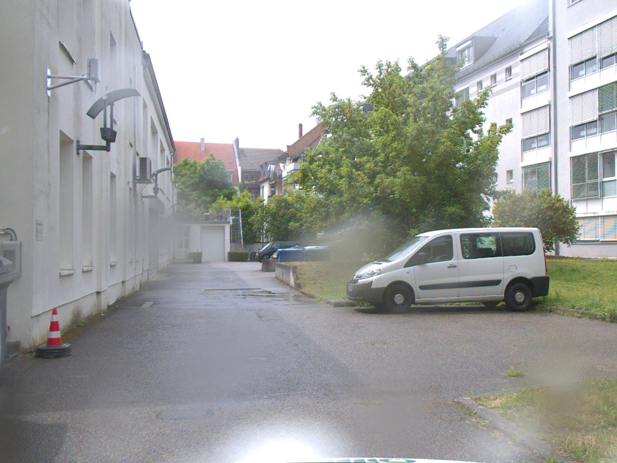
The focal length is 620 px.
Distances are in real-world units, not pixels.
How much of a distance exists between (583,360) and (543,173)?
3253 cm

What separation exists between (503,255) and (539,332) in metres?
4.84

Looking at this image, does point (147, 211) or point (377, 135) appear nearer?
point (377, 135)

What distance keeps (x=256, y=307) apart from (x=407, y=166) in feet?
28.5

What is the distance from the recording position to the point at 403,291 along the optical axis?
14310 millimetres

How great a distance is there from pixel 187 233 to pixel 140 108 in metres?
41.4

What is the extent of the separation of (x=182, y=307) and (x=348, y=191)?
28.8 ft

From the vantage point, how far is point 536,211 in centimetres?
2844

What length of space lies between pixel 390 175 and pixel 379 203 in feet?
8.44

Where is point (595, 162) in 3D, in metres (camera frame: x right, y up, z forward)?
(14.51, 3.31, 30.87)

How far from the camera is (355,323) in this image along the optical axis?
38.9ft

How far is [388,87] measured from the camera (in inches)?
1022

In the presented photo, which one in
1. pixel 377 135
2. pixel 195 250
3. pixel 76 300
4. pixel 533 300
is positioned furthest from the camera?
pixel 195 250

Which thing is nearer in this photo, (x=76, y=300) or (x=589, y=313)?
(x=76, y=300)

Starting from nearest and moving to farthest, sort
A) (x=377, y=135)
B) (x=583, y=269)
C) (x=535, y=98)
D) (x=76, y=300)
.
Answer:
(x=76, y=300) < (x=583, y=269) < (x=377, y=135) < (x=535, y=98)

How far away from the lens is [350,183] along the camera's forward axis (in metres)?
22.1

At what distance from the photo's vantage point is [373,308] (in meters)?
14.9

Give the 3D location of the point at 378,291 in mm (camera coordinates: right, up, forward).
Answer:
(1613, -1303, 14212)

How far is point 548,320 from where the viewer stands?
11803 millimetres

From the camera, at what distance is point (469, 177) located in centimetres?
2217

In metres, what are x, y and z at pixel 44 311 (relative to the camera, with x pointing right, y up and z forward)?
(-3.71, -1.06, 8.91)

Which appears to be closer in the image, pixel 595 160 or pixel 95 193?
pixel 95 193

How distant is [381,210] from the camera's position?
25.2 meters
